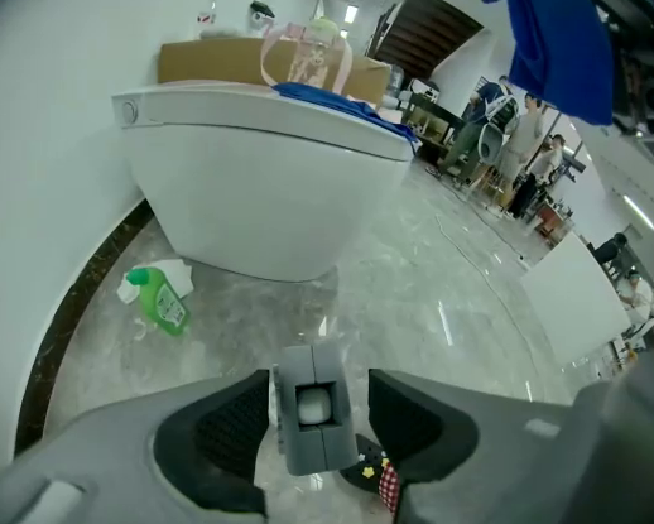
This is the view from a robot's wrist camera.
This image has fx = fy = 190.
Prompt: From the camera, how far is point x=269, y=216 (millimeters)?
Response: Estimated at 397 mm.

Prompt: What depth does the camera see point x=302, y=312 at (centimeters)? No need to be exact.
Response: Its depth is about 54 cm.

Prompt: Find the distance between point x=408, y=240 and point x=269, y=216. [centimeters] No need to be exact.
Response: Best guess: 79 cm.

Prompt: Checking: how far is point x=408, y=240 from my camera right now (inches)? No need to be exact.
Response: I'd say 38 in.

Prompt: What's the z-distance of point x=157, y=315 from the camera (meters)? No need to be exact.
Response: 0.32 m, roughly.

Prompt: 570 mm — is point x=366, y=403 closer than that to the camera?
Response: Yes.

